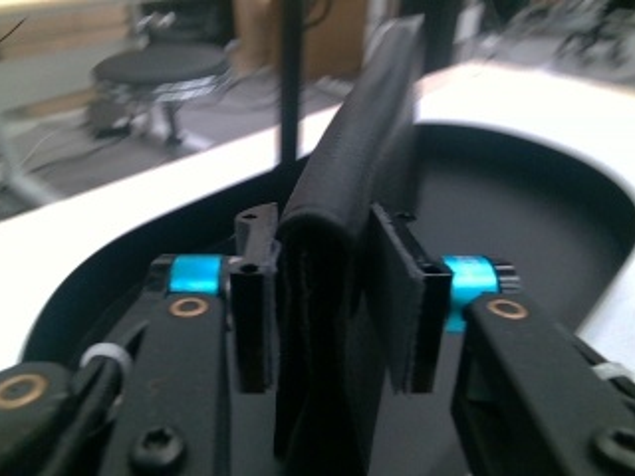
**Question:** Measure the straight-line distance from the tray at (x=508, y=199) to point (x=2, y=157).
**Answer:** 161.1 cm.

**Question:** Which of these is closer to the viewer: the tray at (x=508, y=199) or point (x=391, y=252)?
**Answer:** Point (x=391, y=252).

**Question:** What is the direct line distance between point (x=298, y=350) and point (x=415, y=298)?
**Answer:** 2.9 cm.

